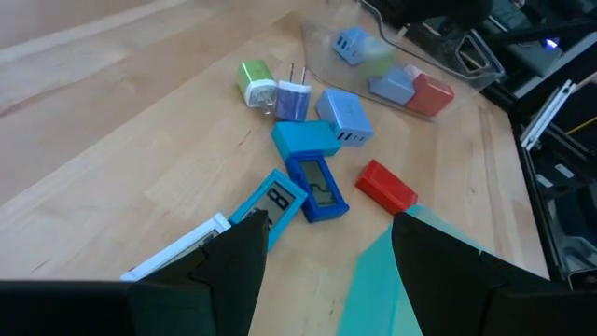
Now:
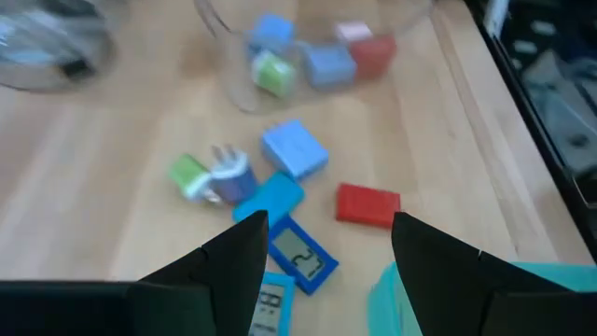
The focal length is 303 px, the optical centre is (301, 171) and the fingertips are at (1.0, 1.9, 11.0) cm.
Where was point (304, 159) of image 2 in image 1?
[353, 122]
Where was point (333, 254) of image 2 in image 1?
[346, 200]
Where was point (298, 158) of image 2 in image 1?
[347, 119]
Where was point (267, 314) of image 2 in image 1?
[271, 207]
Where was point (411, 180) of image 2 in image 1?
[429, 196]
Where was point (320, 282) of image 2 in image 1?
[325, 217]
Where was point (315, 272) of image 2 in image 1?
[326, 204]
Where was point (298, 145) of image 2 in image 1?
[353, 111]
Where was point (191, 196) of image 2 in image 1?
[251, 90]
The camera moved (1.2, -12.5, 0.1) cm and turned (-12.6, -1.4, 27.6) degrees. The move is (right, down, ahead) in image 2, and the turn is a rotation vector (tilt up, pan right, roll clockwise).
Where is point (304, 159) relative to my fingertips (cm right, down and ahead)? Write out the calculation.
Same point in image 1: (353, 122)
Lens distortion: small
Corrected for the turn = (353, 122) rotated by (12.6, 1.4, -27.6) degrees = (317, 30)
Shift in y = 30 − 159 = -129 px
Pixels from centre = 30 − 171 = -141 px
Depth = (focal length × move down − pixels from centre × move ahead) / shift = (303 × (-12.5) − (-141) × 0.1) / (-129) = (-3787.5 − (-14.1)) / (-129) = -3773.4 / (-129) = 29.3 cm
Right of the camera = (x − centre x) × depth / focal length = (304 − 301) × 29.3 / 303 = 0.3 cm
Down from the camera = (y − centre y) × depth / focal length = (159 − 171) × 29.3 / 303 = -1.2 cm
Offset = (right, down, depth) − fingertips = (0.3, -1.2, 29.3) − (1.0, 1.9, 11.0) = (-0.7, -3.1, 18.3) cm
Is that point where the fingertips would close? no
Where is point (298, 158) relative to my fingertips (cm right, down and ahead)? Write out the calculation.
Same point in image 1: (347, 119)
Lens distortion: small
Corrected for the turn = (347, 119) rotated by (12.6, 1.4, -27.6) degrees = (310, 30)
Shift in y = 30 − 158 = -128 px
Pixels from centre = 30 − 171 = -141 px
Depth = (focal length × move down − pixels from centre × move ahead) / shift = (303 × (-12.5) − (-141) × 0.1) / (-128) = (-3787.5 − (-14.1)) / (-128) = -3773.4 / (-128) = 29.5 cm
Right of the camera = (x − centre x) × depth / focal length = (298 − 301) × 29.5 / 303 = -0.3 cm
Down from the camera = (y − centre y) × depth / focal length = (158 − 171) × 29.5 / 303 = -1.3 cm
Offset = (right, down, depth) − fingertips = (-0.3, -1.3, 29.5) − (1.0, 1.9, 11.0) = (-1.3, -3.2, 18.5) cm
Is that point where the fingertips would close? no
